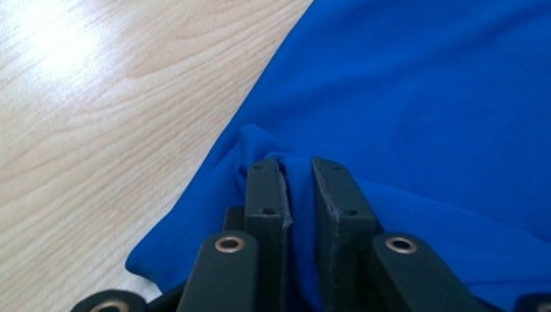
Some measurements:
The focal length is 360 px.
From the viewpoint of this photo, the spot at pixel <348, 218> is 7.5 cm away.
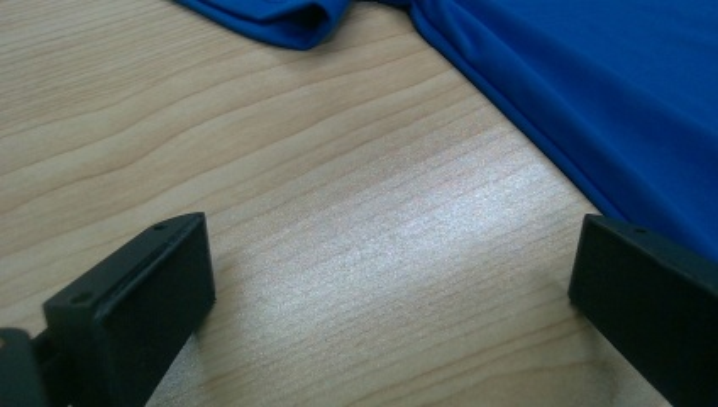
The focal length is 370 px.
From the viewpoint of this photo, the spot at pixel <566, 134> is 11.4 cm away.
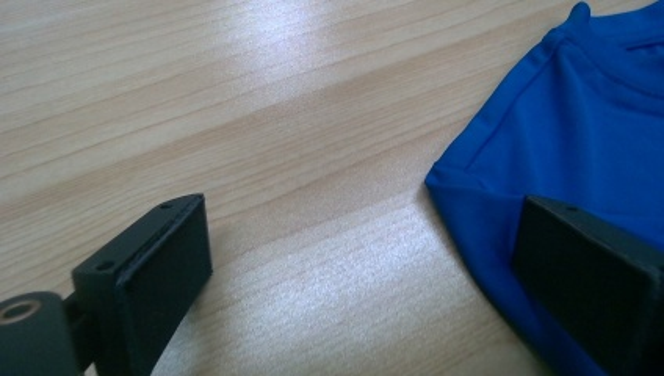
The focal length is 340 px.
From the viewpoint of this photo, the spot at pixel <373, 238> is 10.3 cm away.
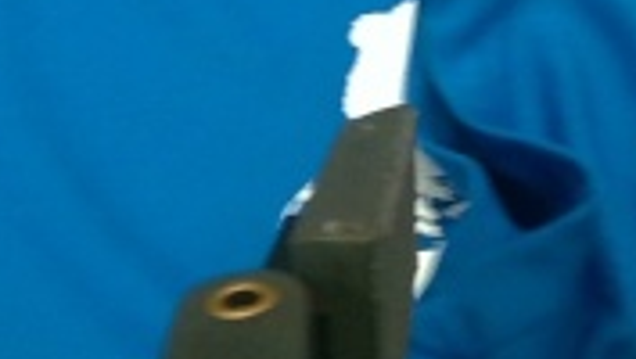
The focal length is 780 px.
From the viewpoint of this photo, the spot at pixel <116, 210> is 16.3 cm away.
